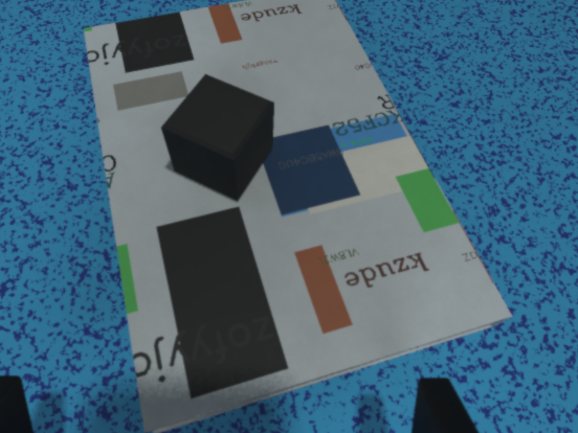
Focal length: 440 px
| the block at x=220, y=136 distance to camera | 5.5 inches |
| sensor-to-book at x=299, y=232 distance | 6.1 inches |
| closest between the spot at pixel x=109, y=403 and the spot at pixel x=507, y=221 | the spot at pixel x=109, y=403 |
| range the spot at pixel x=499, y=405 to the book at x=299, y=232 | 3.3 inches |
| sensor-to-spot at pixel x=149, y=22 distance | 7.9 inches |
| the spot at pixel x=157, y=238 camera range | 5.9 inches |
| depth of the spot at pixel x=105, y=375 | 5.5 inches |
